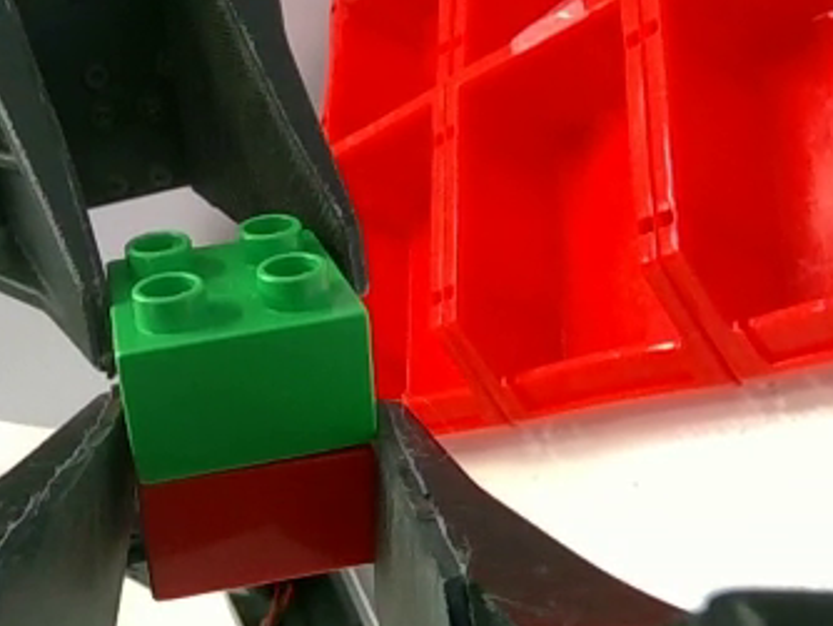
the green brick seen at (245,362) width (real): 3.2 centimetres.
the green brick seen at (245,362) distance from viewpoint: 12.4 centimetres.
